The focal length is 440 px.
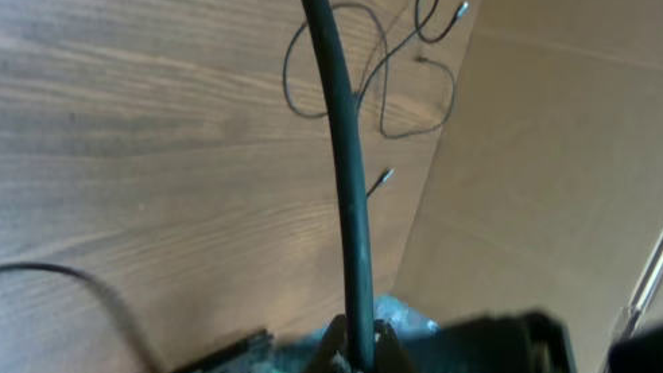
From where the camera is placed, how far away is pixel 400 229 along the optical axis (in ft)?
2.967

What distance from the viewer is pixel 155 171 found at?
1.413 feet

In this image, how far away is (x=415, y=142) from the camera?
817mm

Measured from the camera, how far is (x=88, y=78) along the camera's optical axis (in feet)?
1.168

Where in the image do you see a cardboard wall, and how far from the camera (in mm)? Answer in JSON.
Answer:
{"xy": [581, 143], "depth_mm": 727}

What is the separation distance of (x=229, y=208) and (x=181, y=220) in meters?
0.061

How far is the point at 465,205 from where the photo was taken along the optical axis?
0.869m

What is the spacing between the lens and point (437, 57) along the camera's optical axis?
2.506ft

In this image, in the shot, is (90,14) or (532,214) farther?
(532,214)

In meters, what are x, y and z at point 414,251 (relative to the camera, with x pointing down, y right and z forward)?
(0.142, 0.182, 0.949)

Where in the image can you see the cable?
(344, 155)

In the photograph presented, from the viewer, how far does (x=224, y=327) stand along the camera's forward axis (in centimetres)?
59.0

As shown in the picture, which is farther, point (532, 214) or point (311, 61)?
point (532, 214)

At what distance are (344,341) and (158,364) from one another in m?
0.519

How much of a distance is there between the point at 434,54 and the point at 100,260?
0.594 meters

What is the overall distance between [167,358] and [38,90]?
0.338 m

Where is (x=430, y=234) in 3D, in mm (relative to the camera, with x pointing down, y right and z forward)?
(104, 212, 923)

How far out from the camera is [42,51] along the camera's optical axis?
327mm

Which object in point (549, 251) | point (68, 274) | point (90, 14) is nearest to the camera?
point (90, 14)
